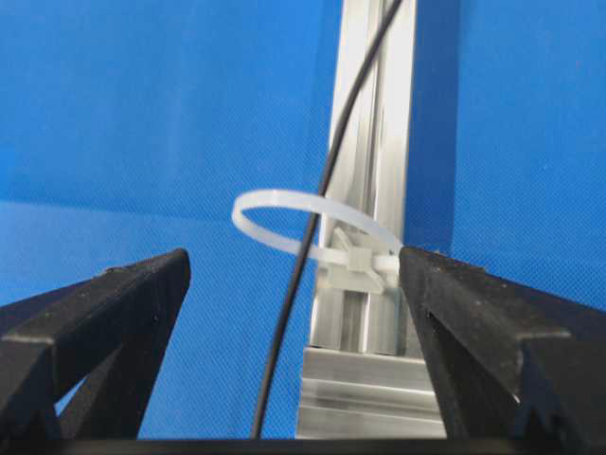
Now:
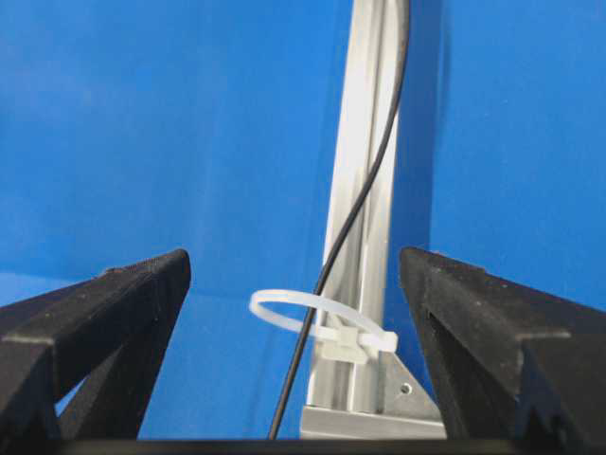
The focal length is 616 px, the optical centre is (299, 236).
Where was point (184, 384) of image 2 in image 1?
hidden
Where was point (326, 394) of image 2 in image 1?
[333, 331]
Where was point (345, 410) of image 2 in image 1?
[357, 352]
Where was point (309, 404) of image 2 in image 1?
[311, 344]
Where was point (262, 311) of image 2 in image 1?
[251, 227]
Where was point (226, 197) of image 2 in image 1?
[207, 100]
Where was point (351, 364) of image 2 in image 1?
[364, 294]
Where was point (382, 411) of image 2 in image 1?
[403, 352]
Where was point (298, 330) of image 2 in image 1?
[295, 252]
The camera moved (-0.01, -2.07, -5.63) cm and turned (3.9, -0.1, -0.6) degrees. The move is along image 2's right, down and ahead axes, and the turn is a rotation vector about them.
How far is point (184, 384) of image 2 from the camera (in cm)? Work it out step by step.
In image 1: hidden, so can't triangulate
Depth by eye ≈ 29.0 cm
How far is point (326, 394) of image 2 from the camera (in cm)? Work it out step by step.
In image 1: (333, 331)
Lens distortion: small
Corrected for the turn = (333, 331) rotated by (-3.9, 0.1, 0.6) degrees = (333, 375)
Shift in y = 375 - 394 = -19 px
Pixels from centre = 375 - 236 = 139 px
Depth = (focal length * move down - pixels from centre * move ahead) / shift = (616 * (-2.07) - 139 * (-5.63)) / (-19) = (-1275.12 - (-782.57)) / (-19) = -492.55 / (-19) = 25.9 cm
